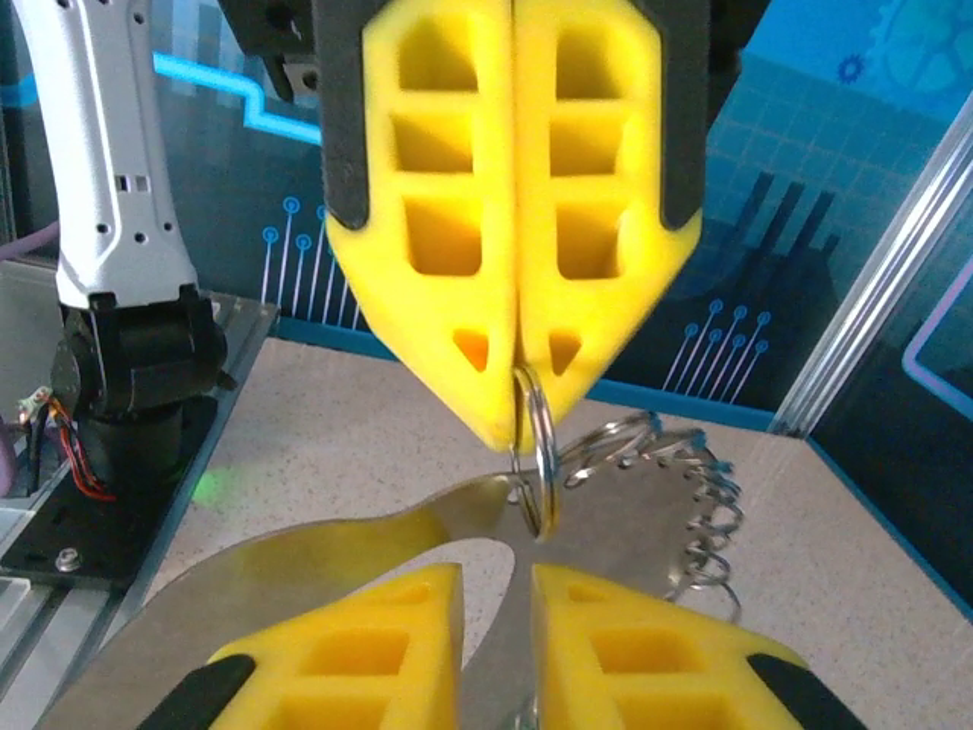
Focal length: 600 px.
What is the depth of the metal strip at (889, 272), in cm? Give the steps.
True size: about 5.5 cm
Endpoints: (869, 260), (908, 284)
Apparent size = sqrt((908 - 869)^2 + (284 - 260)^2) = 46 px
Depth = focal length * true size / apparent size = 600 * 5.5 / 46 = 71.7 cm
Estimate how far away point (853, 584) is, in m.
0.563
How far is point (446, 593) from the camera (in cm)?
7.8
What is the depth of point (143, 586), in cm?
36.0
